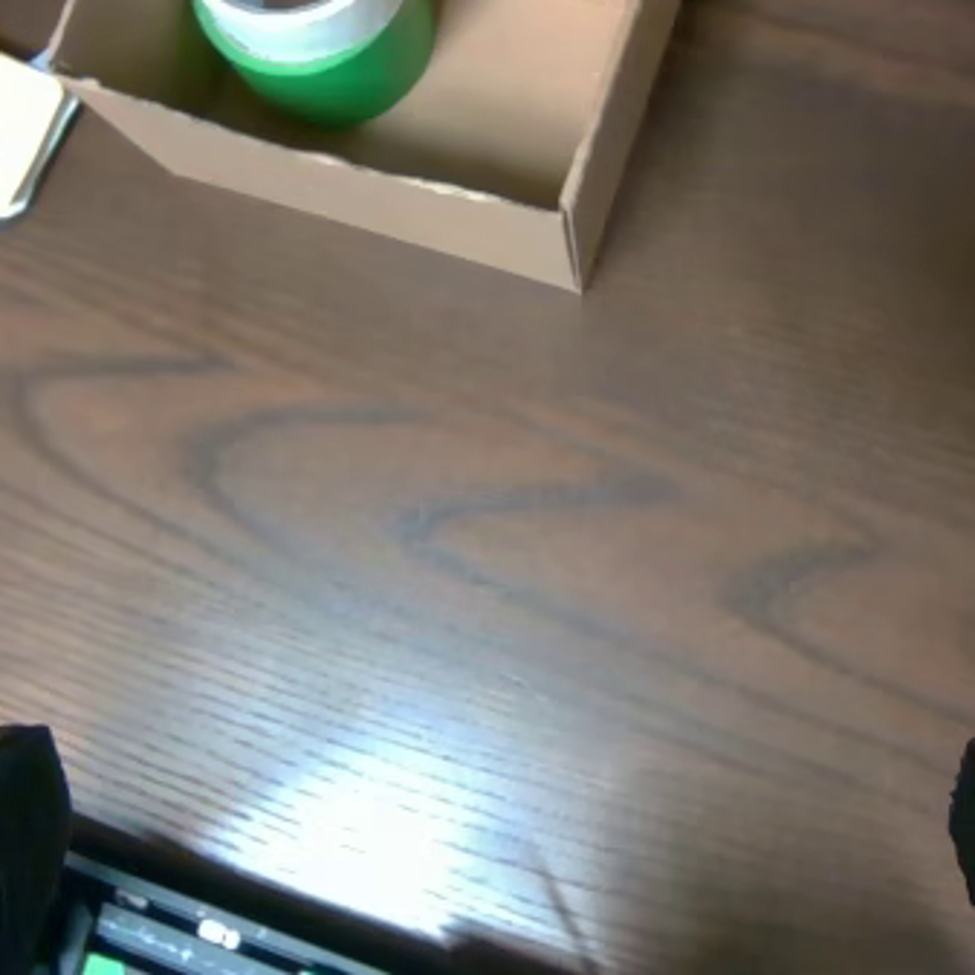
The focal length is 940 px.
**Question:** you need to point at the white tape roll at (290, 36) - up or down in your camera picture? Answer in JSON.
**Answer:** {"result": "up"}

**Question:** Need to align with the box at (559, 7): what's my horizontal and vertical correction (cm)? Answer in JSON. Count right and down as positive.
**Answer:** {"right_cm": 2.1, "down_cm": -7.8}

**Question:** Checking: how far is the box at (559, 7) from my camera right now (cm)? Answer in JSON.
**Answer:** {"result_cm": 40.2}

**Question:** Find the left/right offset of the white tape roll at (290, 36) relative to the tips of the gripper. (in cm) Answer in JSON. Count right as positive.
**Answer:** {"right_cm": -7.3}

